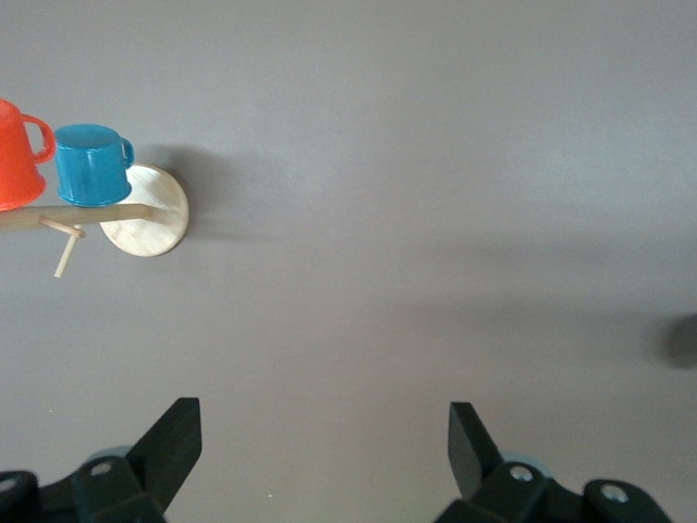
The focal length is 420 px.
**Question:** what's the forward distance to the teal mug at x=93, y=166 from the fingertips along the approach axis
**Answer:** ~282 mm

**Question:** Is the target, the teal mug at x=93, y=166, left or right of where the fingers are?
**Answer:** left

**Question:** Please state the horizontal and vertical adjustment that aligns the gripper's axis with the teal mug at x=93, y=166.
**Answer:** left: 258 mm / up: 142 mm

